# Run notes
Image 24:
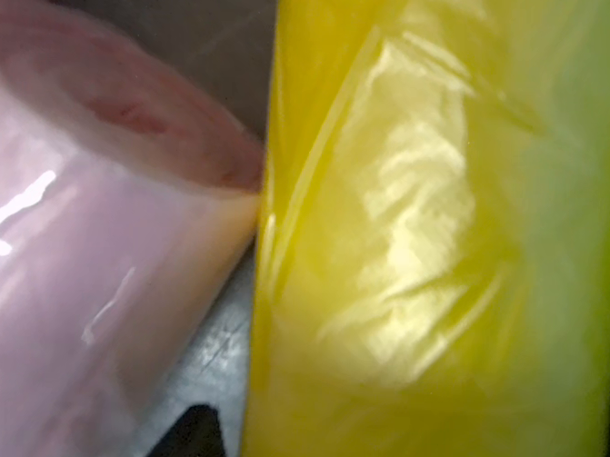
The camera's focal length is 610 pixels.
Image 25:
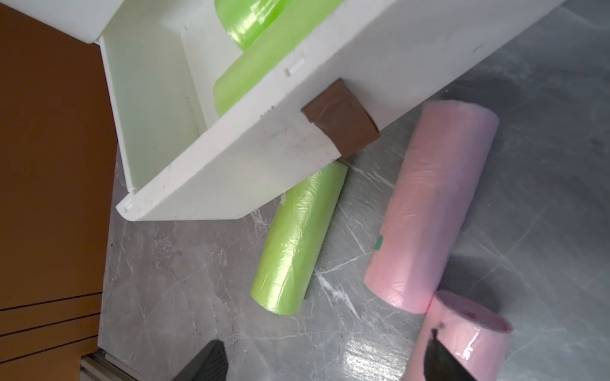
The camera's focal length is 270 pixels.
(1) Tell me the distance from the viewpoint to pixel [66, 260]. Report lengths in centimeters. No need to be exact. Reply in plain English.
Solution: From where the picture was taken, pixel [66, 260] is about 49cm away.
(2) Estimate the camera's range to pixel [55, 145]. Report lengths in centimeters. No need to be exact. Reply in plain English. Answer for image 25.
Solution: The camera's distance to pixel [55, 145] comes out to 47cm.
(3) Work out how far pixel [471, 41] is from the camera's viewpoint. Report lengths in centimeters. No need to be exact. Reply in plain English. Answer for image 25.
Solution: Pixel [471, 41] lies at roughly 12cm from the camera.
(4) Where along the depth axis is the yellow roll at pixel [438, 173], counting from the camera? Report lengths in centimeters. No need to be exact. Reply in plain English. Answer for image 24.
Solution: From the lens, the yellow roll at pixel [438, 173] is about 6cm away.
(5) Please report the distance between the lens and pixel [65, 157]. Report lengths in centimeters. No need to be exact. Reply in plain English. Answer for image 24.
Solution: Judging by eye, pixel [65, 157] is 7cm from the camera.
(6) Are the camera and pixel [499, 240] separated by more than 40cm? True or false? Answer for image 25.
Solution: false
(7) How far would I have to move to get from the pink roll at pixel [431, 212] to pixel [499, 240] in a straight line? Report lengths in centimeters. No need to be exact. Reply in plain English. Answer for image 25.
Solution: Measured in 3D, the distance from the pink roll at pixel [431, 212] to pixel [499, 240] is 6cm.
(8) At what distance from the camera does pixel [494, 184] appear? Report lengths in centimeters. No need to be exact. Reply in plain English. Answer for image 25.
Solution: Judging by eye, pixel [494, 184] is 18cm from the camera.
